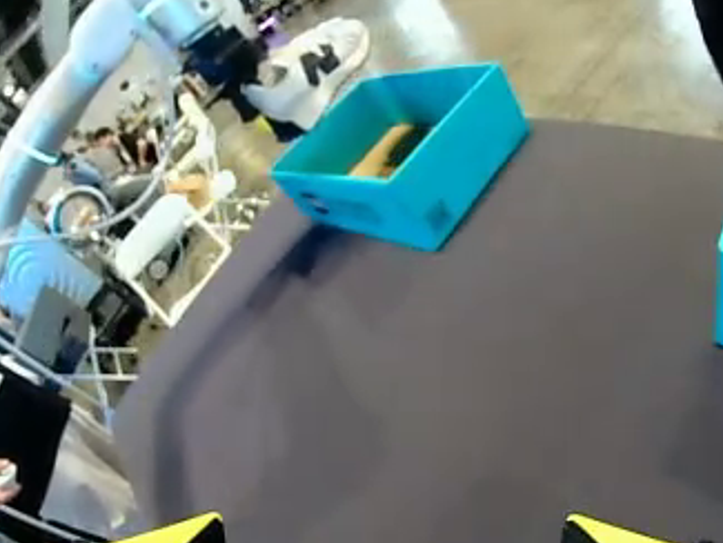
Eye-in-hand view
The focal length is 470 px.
Query: Determine the additional camera distance of point (43, 228) over point (690, 101). Give it in feet.
Result: 3.9 feet
Query: Work out how far point (21, 319) is from the camera's viewpoint. Give it in feet.
Result: 9.1 feet
Query: If you measured from the camera, how much farther would point (508, 261) be than point (474, 539)? Give it in feet.
Result: 0.7 feet
Query: Point (508, 261) is how far from point (52, 374)? Give it in feet.
Result: 8.5 feet
Query: How much distance separates the camera from point (52, 374)? Give it in feet.
Result: 7.3 feet
Query: At what distance from the camera does point (72, 281) appear? Give it in feet.
Result: 9.7 feet
